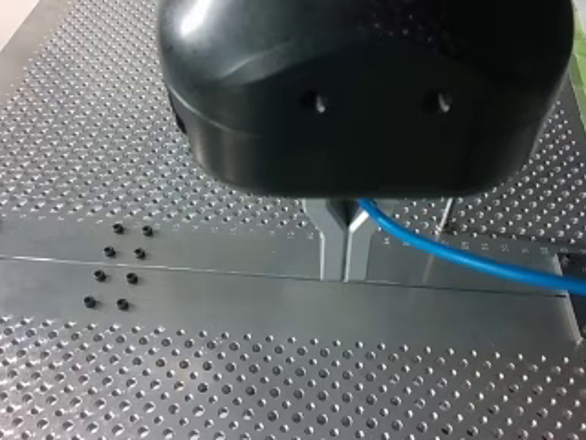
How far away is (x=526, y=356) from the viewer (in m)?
0.484

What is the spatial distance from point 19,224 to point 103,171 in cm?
10.6

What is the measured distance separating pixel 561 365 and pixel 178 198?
0.410m

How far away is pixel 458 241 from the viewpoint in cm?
57.2

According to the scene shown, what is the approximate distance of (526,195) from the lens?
24.29 inches

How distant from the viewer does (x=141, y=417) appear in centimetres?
44.4

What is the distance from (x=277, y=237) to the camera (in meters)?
0.573

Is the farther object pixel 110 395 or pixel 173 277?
pixel 173 277

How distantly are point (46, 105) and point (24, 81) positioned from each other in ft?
0.216

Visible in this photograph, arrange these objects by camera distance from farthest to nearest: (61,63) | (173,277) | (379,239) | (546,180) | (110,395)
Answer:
(61,63) → (546,180) → (379,239) → (173,277) → (110,395)

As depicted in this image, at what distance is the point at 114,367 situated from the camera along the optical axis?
47.3 centimetres

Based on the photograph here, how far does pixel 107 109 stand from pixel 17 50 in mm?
200

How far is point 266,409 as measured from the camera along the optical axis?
44.9 centimetres

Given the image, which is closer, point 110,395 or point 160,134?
point 110,395

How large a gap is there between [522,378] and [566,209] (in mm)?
222

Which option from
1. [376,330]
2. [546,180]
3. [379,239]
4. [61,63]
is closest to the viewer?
[376,330]

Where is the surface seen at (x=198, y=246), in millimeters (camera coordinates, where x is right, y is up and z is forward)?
(-95, -27, 565)

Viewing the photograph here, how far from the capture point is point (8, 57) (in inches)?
30.96

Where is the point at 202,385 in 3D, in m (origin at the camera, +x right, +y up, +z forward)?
(-0.076, -0.139, 0.466)

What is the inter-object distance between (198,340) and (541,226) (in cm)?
37.3

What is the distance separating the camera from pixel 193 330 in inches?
19.61

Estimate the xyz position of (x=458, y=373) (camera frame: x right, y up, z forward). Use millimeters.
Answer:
(142, -131, 472)
